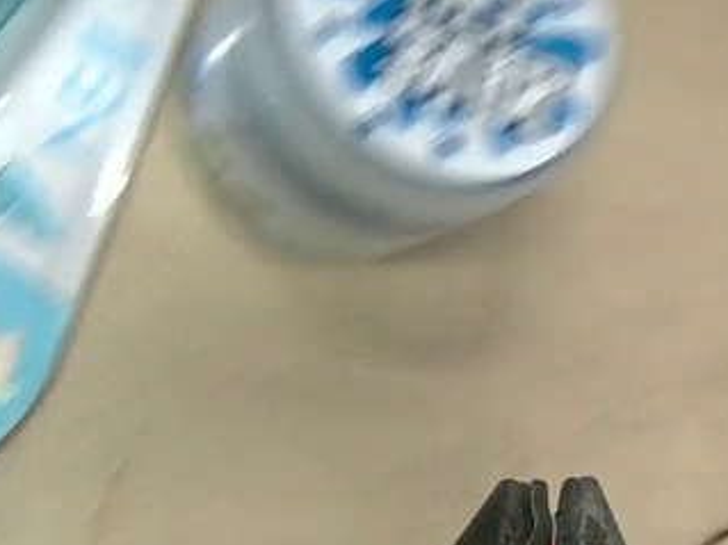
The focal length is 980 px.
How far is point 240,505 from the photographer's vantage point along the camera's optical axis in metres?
0.214

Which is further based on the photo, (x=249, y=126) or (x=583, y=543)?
(x=249, y=126)

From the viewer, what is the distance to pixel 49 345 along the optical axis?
20.5cm

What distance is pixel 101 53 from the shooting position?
0.216m

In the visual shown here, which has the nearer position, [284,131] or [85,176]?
[284,131]

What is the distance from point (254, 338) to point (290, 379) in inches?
0.46

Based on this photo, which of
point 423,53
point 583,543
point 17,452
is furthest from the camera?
point 17,452

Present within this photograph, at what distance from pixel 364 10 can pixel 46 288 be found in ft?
0.284

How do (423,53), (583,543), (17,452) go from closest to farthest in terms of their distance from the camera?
1. (583,543)
2. (423,53)
3. (17,452)

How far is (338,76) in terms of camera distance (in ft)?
0.519

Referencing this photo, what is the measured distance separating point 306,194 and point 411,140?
27 mm

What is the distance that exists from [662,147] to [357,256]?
100 millimetres

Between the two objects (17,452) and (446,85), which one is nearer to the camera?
(446,85)

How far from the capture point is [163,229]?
0.217m

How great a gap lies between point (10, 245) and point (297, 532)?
0.080 metres

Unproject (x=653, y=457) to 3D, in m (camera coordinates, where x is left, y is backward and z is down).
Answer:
(-0.075, -0.247, 0.049)

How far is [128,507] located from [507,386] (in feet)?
0.286

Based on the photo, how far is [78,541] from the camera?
0.668 ft

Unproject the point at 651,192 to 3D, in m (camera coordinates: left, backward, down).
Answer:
(-0.077, -0.259, -0.022)

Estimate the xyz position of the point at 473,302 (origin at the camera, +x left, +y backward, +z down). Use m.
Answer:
(-0.027, -0.237, 0.007)

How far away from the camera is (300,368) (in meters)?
0.222

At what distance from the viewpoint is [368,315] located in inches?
9.00

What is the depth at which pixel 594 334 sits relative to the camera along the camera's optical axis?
247mm
